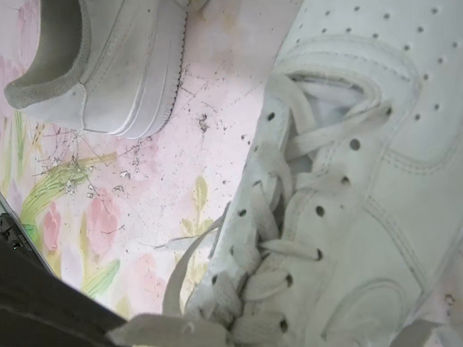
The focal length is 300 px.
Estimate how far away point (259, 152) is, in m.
0.118
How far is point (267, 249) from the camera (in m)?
0.105
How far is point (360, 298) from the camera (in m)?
0.107
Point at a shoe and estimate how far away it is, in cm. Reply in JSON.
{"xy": [394, 87], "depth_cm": 10.2}
